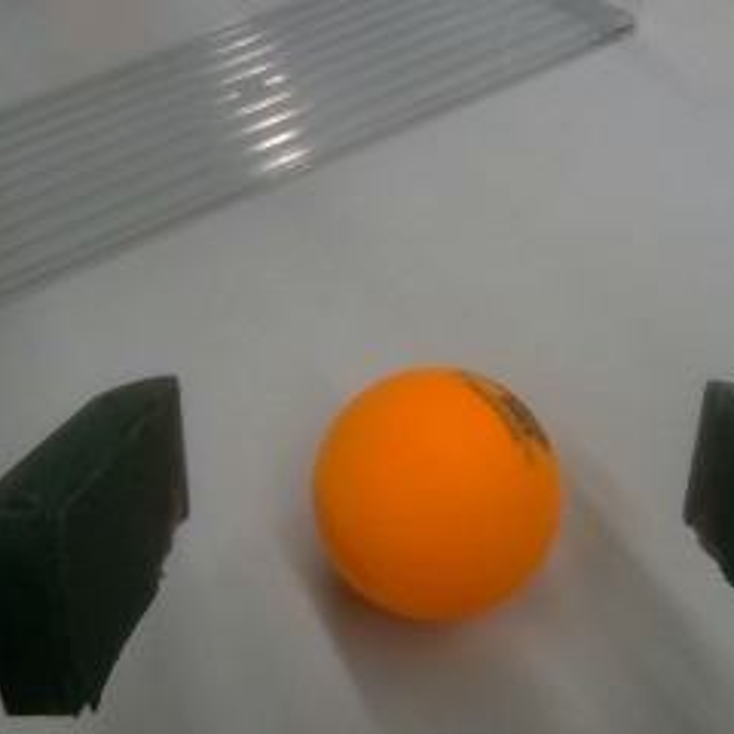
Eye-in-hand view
The span of the ball at <438, 493> from edge to edge is 38 mm.
Measured from the camera, the ball at <438, 493> is 94 mm away.
